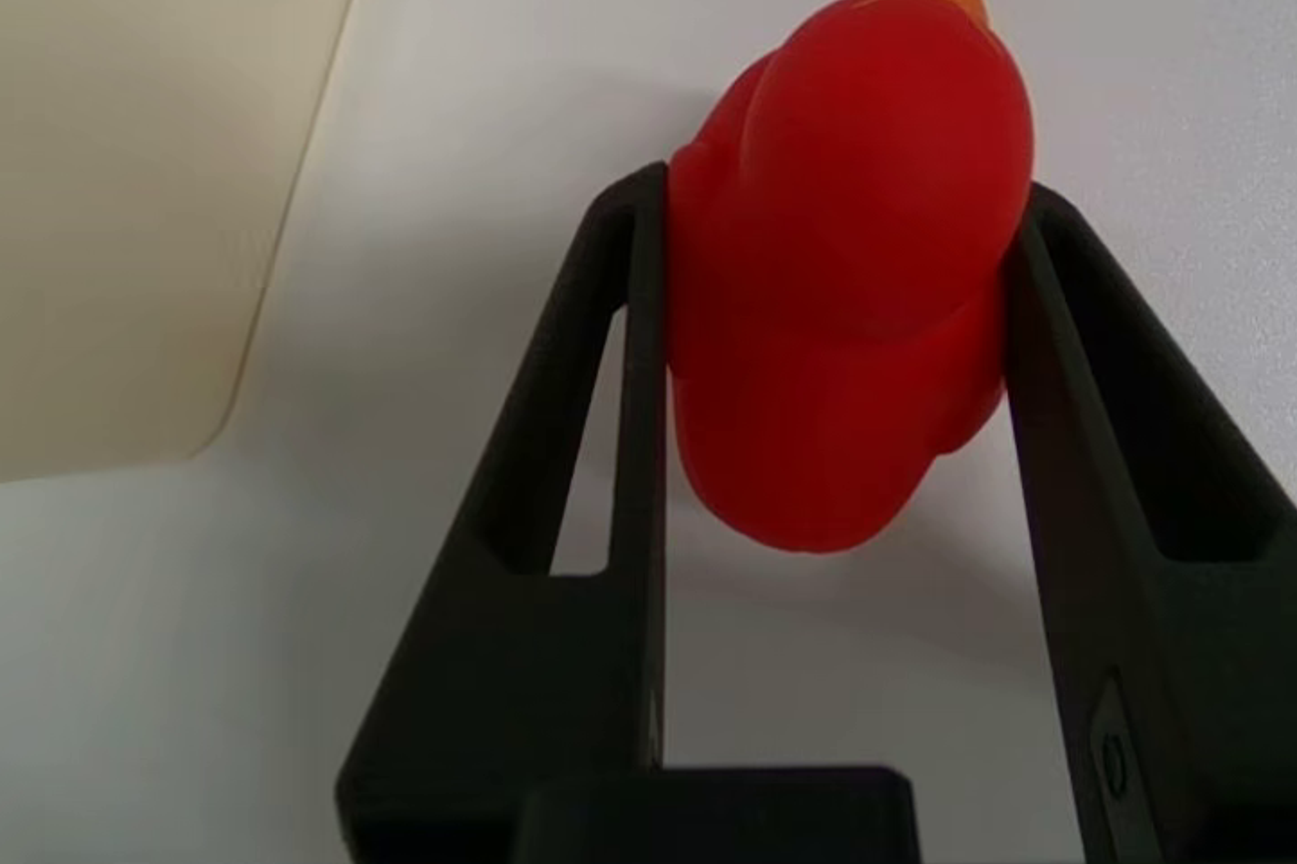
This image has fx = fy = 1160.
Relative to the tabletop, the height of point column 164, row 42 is 1.6 in.
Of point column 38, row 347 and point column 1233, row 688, point column 38, row 347 is lower.
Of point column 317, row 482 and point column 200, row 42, point column 317, row 482 is lower.
